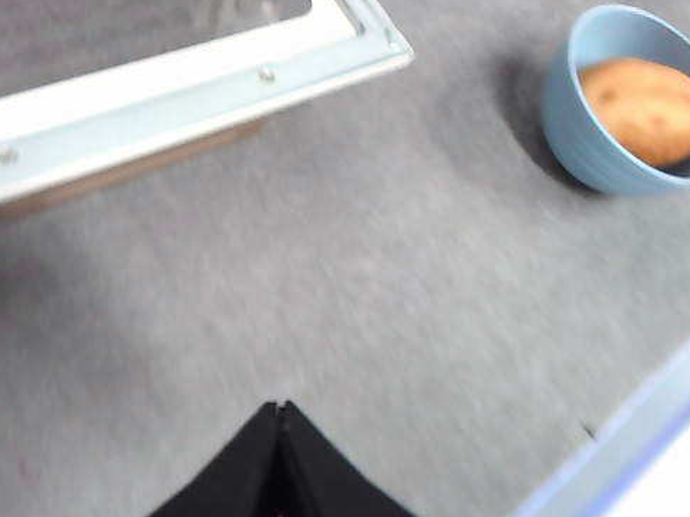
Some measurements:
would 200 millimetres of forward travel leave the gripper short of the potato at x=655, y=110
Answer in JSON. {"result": true}
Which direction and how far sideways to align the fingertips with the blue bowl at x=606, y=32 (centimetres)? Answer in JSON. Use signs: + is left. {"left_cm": -20.2}
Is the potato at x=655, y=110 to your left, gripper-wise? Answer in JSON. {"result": false}
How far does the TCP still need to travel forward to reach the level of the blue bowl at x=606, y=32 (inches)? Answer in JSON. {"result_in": 12.9}
